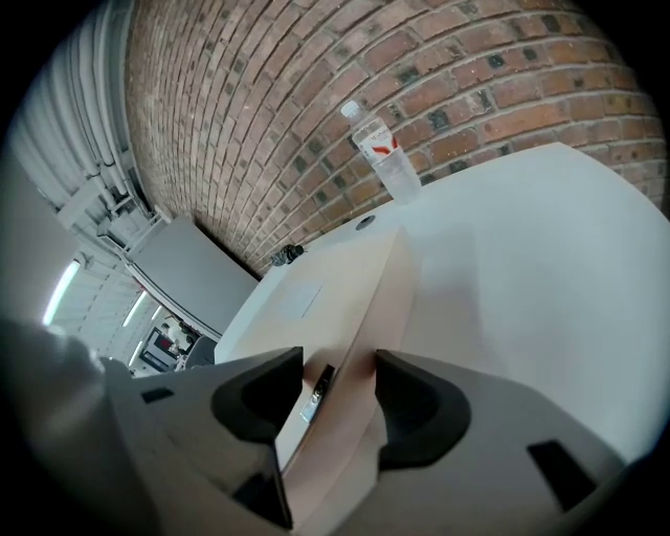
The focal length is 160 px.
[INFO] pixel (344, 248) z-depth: 15.3 centimetres
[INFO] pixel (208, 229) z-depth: 103.3 centimetres
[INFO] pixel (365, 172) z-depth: 36.9 centimetres
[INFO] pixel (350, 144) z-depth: 32.7 centimetres
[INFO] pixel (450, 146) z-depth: 23.9 centimetres
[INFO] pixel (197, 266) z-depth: 89.6 centimetres
